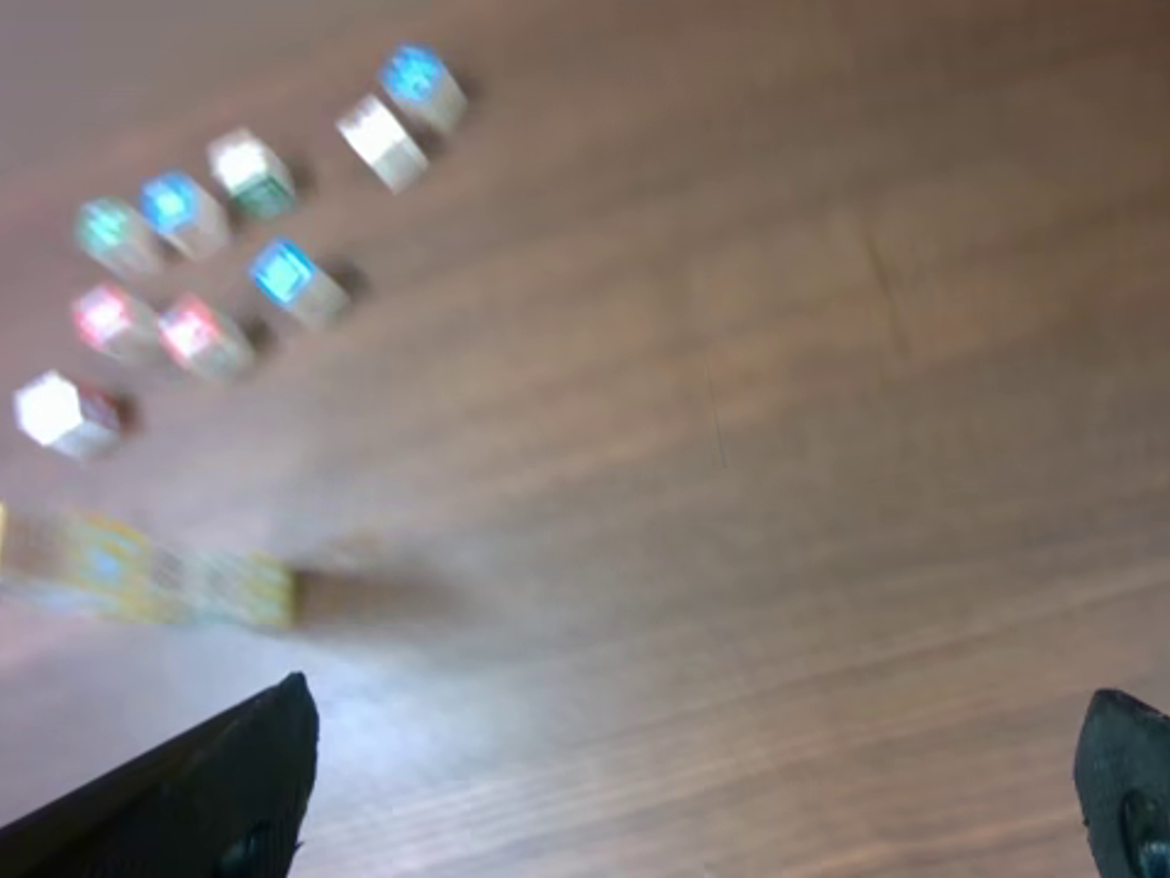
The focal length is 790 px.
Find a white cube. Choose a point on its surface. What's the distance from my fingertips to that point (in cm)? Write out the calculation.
Where the fingertips would meet: pixel (695, 727), depth ≈ 9.5 cm
White cube: pixel (67, 415), depth ≈ 46.0 cm
Ahead = object depth − fingertip depth = 46.0 − 9.5 = 36.5 cm
Right of the fingertips ≈ -37.0 cm
Down from the fingertips ≈ -4.7 cm
Straight-line distance = √(ahead² + right² + down²) = √(36.5² + (-37.0)² + (-4.7)²) = 52.2 cm
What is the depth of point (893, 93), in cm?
43.9
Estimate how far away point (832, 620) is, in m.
0.348
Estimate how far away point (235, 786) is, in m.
0.079
